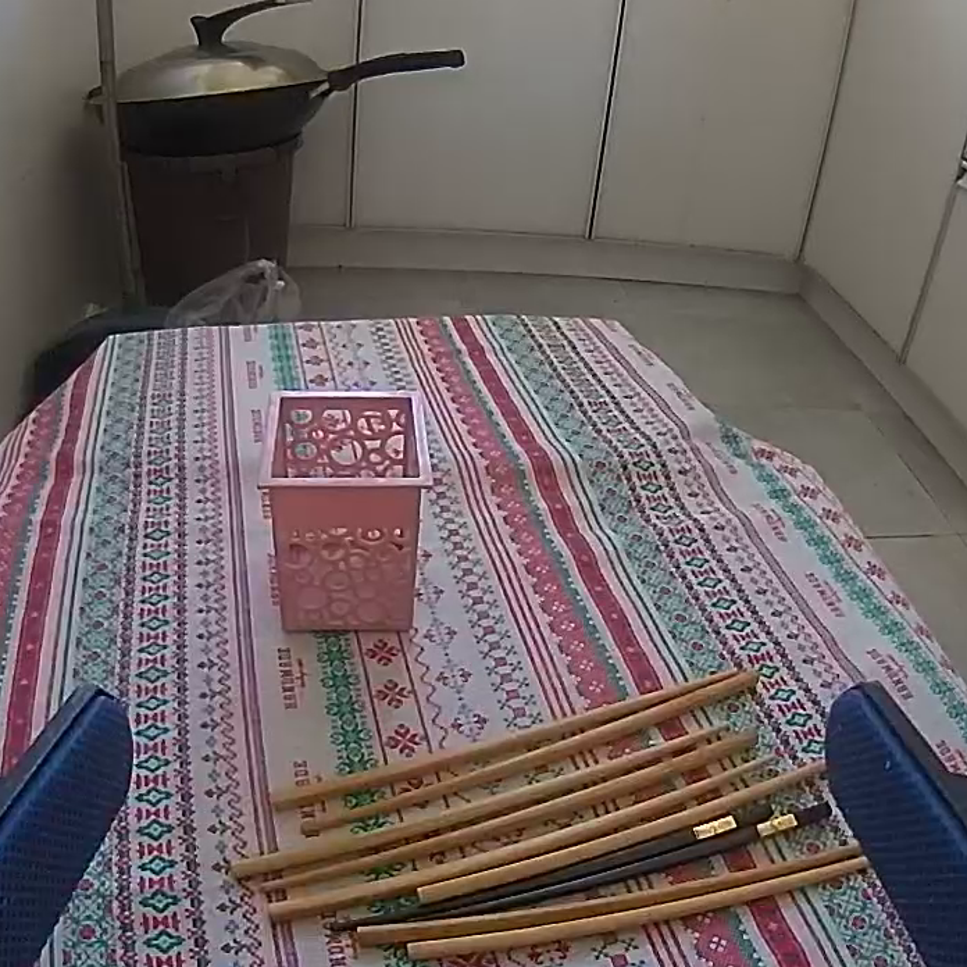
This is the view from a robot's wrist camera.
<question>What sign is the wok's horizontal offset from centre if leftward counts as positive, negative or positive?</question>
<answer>positive</answer>
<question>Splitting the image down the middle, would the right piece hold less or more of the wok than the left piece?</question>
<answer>less</answer>
